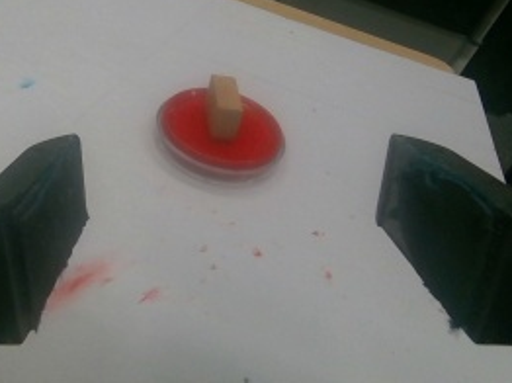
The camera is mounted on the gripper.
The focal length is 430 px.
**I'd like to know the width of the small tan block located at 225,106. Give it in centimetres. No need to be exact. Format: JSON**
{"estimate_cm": 2}

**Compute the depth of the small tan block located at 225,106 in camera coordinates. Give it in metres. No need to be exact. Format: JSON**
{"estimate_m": 0.23}

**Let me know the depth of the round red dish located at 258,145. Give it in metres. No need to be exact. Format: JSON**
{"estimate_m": 0.25}

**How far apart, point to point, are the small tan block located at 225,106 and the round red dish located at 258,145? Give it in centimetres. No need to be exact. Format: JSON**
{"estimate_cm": 3}

